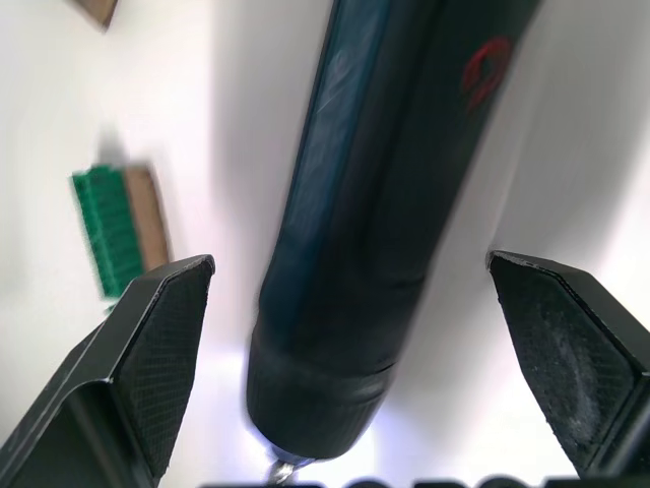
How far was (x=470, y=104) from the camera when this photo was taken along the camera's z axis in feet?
0.24

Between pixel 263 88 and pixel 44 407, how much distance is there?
9.9 centimetres

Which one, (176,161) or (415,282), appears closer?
(415,282)

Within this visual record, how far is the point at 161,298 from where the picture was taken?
0.07 meters

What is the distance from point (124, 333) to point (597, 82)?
0.11 m

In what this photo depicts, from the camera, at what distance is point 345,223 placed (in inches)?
3.05

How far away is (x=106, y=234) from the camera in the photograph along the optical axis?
135 mm

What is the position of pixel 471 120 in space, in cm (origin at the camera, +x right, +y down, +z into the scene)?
(2.7, -2.3, 7.5)

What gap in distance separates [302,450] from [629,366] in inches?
2.92

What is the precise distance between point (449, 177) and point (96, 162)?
0.14 meters

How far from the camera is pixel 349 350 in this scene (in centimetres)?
8.9

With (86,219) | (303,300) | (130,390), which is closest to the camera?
(130,390)

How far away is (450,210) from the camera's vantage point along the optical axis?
8.7cm

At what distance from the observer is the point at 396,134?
71 mm

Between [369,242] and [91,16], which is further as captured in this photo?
[91,16]

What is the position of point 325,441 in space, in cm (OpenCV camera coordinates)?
(-0.1, 5.0, 9.9)

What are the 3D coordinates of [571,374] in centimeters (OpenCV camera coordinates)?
(4.4, 2.4, 7.1)

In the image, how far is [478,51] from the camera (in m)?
0.07

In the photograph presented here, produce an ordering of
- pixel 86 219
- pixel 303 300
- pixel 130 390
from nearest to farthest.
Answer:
pixel 130 390, pixel 303 300, pixel 86 219

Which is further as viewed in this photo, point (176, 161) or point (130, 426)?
point (176, 161)

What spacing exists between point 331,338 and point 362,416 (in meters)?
0.03

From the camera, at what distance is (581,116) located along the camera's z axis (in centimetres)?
8.8
